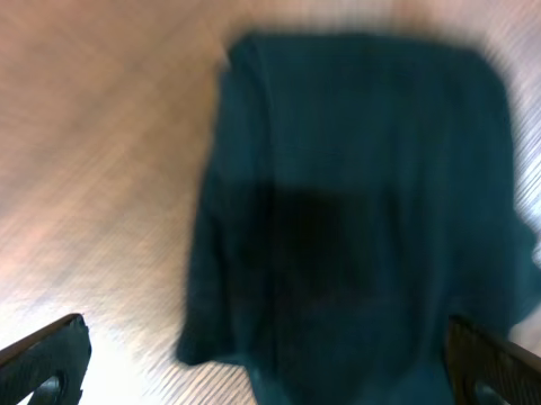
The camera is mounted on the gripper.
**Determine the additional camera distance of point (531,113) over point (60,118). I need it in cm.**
2.6 cm

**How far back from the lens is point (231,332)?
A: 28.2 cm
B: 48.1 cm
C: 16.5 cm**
C

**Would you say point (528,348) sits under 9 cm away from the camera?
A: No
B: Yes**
A

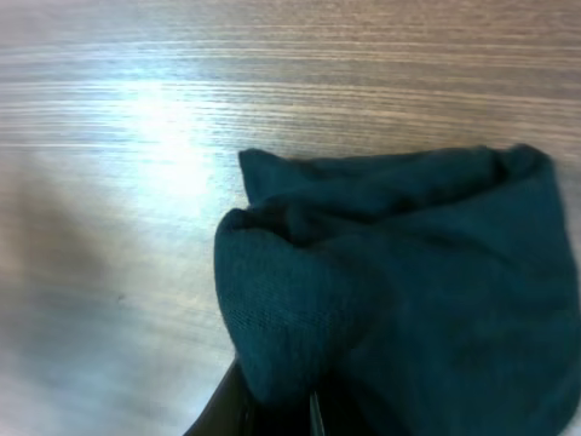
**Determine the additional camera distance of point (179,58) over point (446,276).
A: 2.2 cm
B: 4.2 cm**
B

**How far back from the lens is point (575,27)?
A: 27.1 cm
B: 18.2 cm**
B

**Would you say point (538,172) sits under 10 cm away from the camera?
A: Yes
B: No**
B

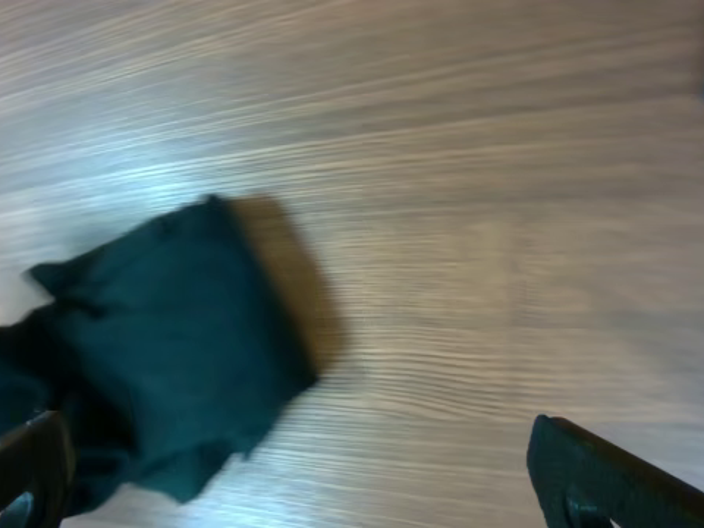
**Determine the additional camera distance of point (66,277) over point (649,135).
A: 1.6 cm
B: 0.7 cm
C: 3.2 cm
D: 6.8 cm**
C

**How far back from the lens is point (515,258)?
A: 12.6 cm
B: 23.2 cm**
B

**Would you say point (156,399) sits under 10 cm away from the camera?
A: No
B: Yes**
A

